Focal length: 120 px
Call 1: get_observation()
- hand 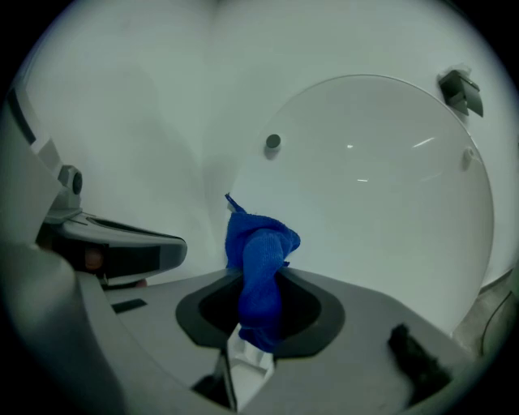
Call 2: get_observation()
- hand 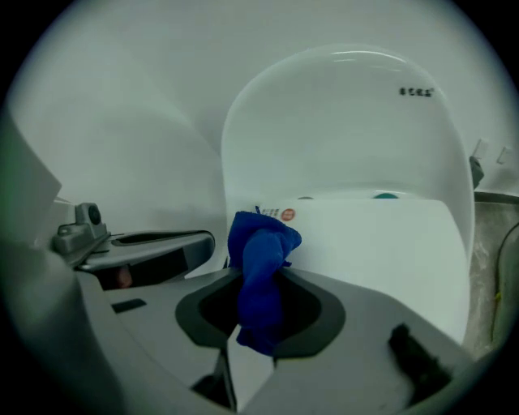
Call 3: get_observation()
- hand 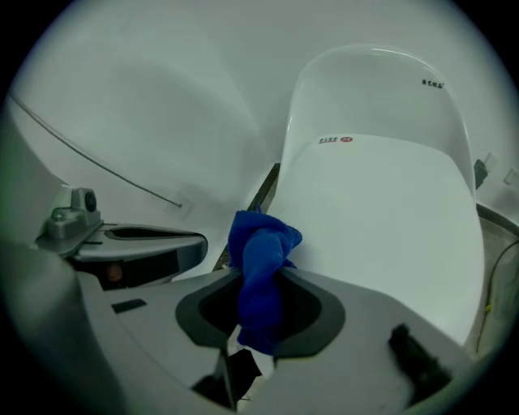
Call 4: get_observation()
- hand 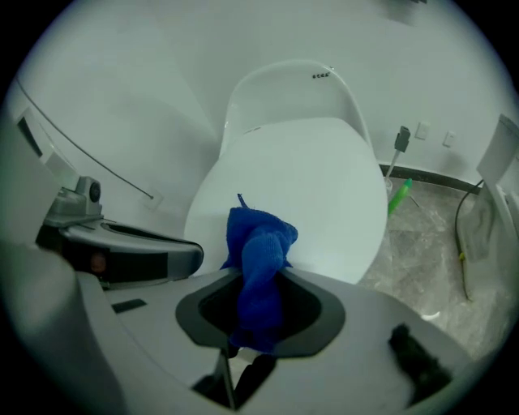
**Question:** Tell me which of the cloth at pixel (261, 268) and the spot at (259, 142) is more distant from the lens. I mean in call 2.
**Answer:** the spot at (259, 142)

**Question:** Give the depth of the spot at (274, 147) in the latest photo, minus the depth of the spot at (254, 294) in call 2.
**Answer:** 171 millimeters

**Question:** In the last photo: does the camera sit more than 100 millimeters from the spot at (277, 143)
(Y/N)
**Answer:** Y

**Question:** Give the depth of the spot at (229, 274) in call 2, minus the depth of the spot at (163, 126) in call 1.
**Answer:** -238 millimeters

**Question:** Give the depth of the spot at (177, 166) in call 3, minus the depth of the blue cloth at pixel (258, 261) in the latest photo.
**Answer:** 297 millimeters

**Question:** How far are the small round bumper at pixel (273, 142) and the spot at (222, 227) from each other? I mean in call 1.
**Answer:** 517 millimeters

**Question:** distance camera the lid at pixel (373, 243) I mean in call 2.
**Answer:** 105 millimeters

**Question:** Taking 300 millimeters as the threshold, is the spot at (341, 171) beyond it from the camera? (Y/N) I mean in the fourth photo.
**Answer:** N

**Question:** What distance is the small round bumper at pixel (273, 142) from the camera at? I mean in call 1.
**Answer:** 116 millimeters

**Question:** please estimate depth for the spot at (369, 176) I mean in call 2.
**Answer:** 142 millimeters

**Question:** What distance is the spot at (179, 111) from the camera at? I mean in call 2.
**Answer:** 414 millimeters

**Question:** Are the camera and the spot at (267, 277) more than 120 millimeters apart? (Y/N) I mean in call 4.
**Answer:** N

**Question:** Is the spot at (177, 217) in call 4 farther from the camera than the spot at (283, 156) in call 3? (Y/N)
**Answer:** Y

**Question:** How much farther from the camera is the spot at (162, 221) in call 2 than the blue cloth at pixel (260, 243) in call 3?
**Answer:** 310 millimeters

